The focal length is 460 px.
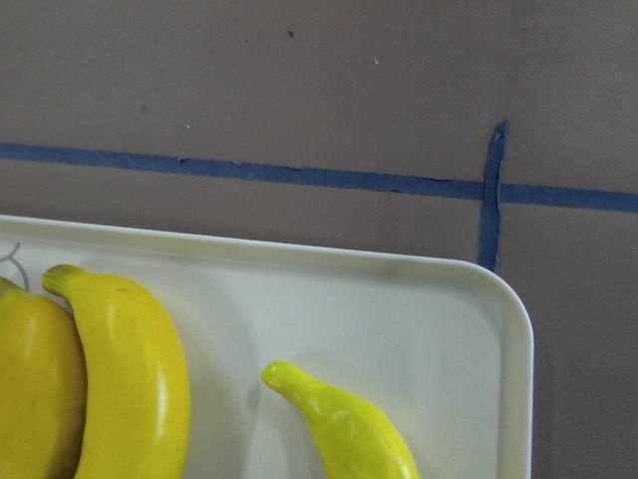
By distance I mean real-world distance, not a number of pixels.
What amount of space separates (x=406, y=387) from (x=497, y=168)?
0.12 m

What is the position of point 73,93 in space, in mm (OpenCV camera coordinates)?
(-149, -90, 280)

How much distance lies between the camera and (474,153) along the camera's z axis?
0.24 metres

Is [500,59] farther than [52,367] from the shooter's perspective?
Yes

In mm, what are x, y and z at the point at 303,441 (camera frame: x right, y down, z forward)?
(-7, 90, 209)

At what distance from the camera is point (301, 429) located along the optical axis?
21.1 centimetres

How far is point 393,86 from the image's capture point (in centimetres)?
25.4

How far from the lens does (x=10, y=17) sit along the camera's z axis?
0.30 metres

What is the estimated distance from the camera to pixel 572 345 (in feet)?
0.68

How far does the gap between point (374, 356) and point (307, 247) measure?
0.197 feet

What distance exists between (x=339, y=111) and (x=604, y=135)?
0.443 ft

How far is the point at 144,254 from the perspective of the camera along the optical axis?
0.24 metres

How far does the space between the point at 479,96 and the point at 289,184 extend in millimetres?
111

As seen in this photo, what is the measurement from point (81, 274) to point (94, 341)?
40mm

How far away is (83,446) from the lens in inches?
7.58

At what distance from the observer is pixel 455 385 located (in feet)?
0.68

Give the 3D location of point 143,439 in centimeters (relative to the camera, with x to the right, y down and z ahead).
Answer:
(-7.1, 7.9, 18.6)

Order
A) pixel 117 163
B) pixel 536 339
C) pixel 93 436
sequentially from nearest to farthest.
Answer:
pixel 93 436, pixel 536 339, pixel 117 163

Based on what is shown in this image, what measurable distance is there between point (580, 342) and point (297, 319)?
0.13 m

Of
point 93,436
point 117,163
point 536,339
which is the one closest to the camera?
point 93,436

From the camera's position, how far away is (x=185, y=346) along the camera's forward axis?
0.23 meters

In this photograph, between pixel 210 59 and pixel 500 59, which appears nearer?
pixel 500 59

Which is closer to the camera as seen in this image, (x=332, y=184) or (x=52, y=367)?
(x=52, y=367)
